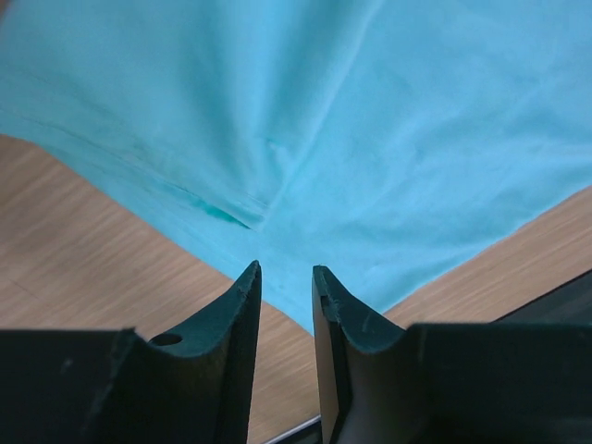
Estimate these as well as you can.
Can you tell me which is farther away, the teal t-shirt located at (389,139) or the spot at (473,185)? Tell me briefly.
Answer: the spot at (473,185)
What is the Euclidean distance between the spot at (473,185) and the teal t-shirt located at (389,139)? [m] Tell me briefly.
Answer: 0.083 meters
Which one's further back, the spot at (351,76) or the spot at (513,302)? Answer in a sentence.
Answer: The spot at (513,302) sits farther back.
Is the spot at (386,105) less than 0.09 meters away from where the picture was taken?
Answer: No.
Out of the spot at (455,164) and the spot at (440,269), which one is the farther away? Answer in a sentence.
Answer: The more distant is the spot at (440,269).
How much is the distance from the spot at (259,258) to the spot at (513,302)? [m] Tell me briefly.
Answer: Straight line: 0.280 meters.
